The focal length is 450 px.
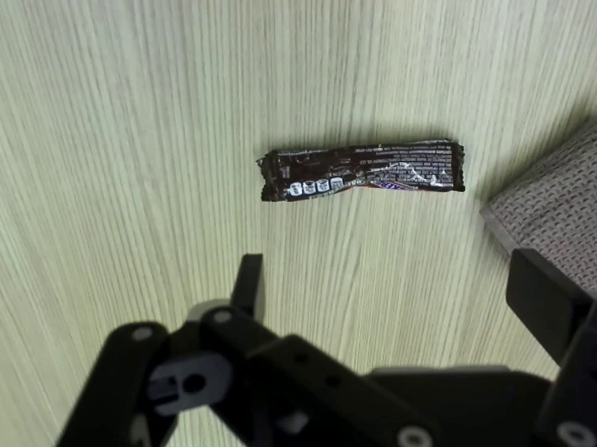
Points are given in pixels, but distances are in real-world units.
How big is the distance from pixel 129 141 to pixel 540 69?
0.260 m

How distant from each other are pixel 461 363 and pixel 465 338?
0.103 ft

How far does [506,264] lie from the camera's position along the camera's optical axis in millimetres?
338

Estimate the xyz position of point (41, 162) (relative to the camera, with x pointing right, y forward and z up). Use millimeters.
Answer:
(-178, 316, 43)

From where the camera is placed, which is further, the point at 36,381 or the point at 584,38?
the point at 36,381

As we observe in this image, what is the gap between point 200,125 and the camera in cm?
29.5

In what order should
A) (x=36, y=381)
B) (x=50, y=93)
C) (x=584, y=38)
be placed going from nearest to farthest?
(x=584, y=38) < (x=50, y=93) < (x=36, y=381)

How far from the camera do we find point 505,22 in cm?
25.2

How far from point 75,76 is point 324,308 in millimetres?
244

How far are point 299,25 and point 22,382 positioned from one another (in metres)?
0.423

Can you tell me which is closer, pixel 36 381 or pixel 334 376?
pixel 334 376

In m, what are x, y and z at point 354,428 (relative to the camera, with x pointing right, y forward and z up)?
(0.009, 0.072, -0.032)

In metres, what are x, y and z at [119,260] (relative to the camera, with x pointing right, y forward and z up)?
(-0.141, 0.358, -0.029)

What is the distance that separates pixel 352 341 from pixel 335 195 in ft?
0.465

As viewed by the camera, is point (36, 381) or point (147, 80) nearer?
point (147, 80)

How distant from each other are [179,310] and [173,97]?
18.2 centimetres

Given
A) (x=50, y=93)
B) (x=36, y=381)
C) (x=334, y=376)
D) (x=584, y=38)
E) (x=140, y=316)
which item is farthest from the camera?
(x=36, y=381)

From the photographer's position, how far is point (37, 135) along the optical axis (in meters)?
0.306

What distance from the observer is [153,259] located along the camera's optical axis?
1.166 feet

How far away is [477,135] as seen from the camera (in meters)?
0.286

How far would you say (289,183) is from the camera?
281 millimetres

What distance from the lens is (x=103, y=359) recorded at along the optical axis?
97mm

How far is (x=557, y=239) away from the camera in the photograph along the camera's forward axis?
277mm
